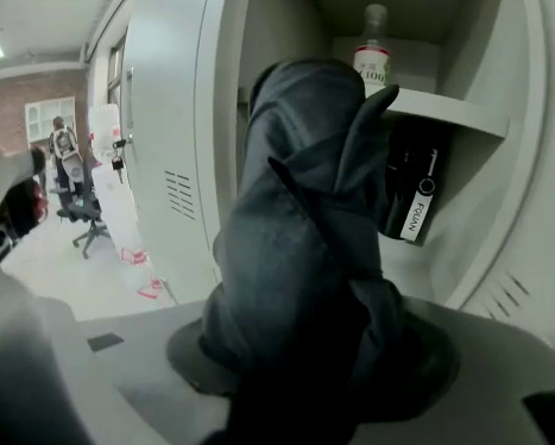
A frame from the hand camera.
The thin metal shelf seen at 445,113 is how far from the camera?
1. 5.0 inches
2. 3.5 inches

2

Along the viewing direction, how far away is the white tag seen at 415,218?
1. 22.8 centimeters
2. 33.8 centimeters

1

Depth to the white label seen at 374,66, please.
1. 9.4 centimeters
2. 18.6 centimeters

2

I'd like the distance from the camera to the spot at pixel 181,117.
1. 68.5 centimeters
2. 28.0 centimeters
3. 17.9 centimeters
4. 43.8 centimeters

3

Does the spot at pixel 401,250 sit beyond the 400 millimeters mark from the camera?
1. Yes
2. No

2

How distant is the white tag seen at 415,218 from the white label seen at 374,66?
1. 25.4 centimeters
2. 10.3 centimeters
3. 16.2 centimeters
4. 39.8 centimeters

1

